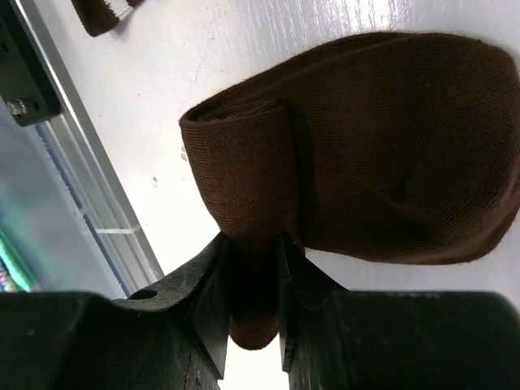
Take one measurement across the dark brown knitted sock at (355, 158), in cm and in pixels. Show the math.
Actual span ≈ 8.3 cm
Endpoints: (311, 50), (398, 262)
Span in the image = √((398 - 311)² + (262 - 50)²) = 229 px
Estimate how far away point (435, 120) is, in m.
0.09
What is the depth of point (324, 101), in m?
0.11
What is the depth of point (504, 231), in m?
0.10
